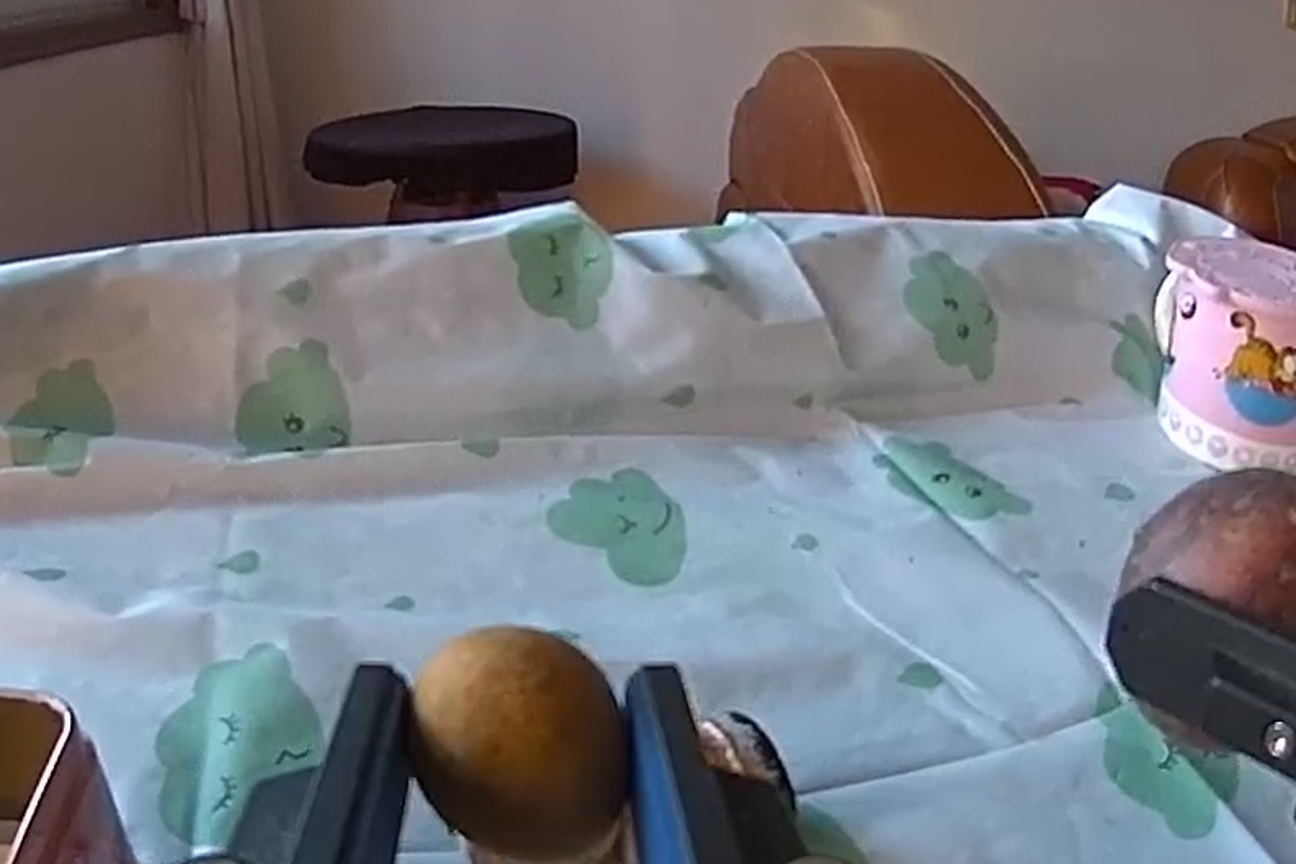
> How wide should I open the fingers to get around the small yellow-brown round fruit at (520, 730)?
2.3 centimetres
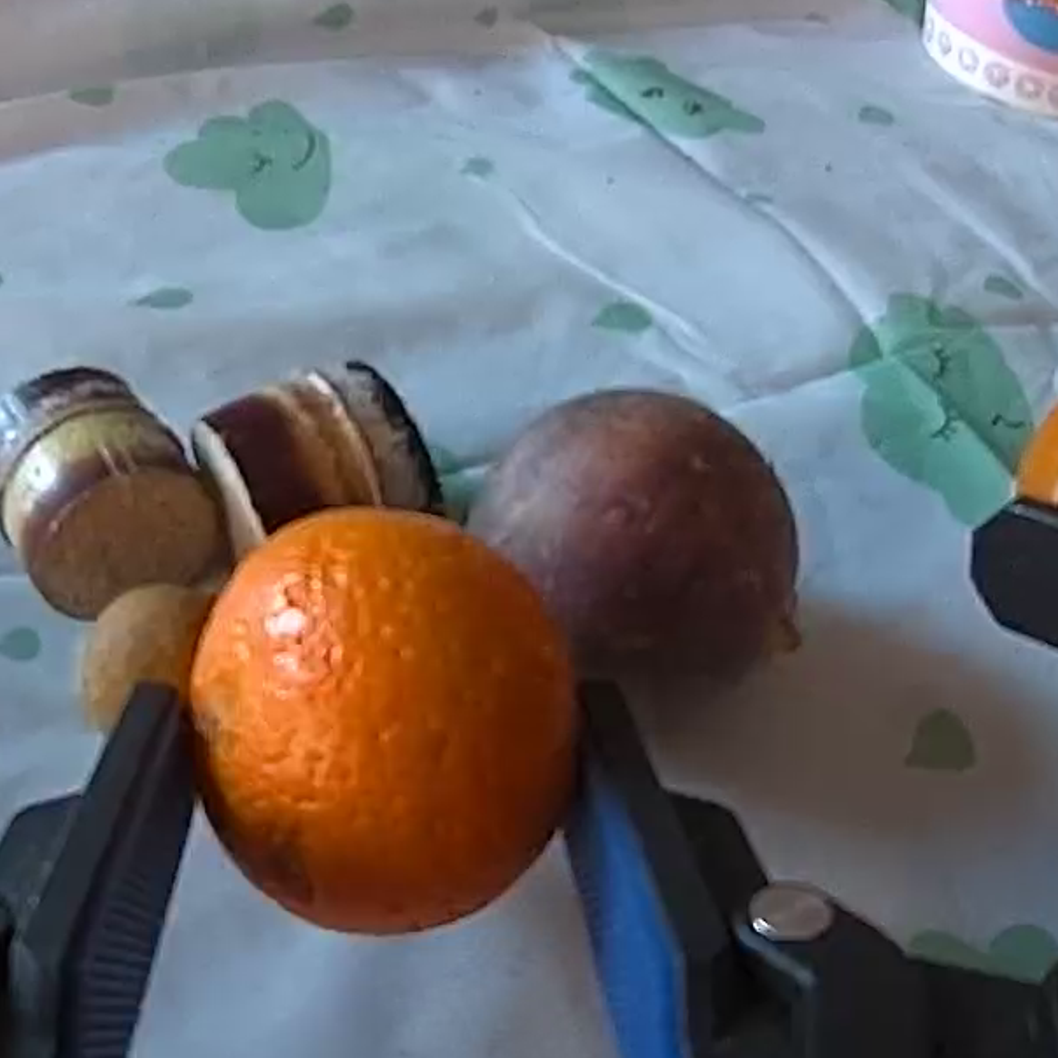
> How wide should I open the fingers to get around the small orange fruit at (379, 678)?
3.7 centimetres
